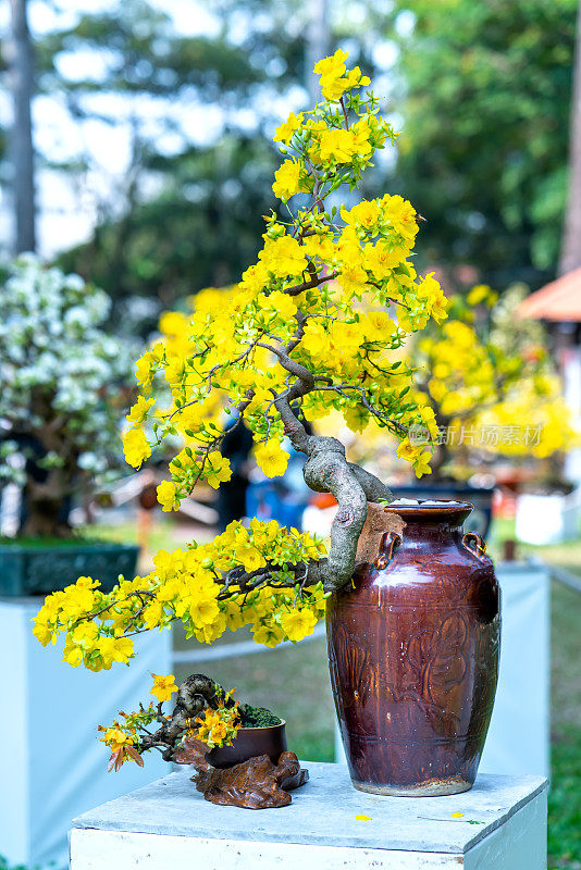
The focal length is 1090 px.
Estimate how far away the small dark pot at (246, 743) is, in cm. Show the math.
Edge pixels: (206, 755), (287, 747)
Real span ≈ 15.0 cm
Apparent span = √((287 - 206)² + (755 - 747)²) = 81 px
Depth = focal length · real span / apparent span = 1090 · 15.0 / 81 = 201.9 cm
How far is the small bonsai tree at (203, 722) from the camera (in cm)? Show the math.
Edge pixels: (110, 756), (283, 721)
Real span ≈ 32.4 cm
Apparent span = √((283 - 110)² + (756 - 721)²) = 177 px
Depth = focal length · real span / apparent span = 1090 · 32.4 / 177 = 199.5 cm
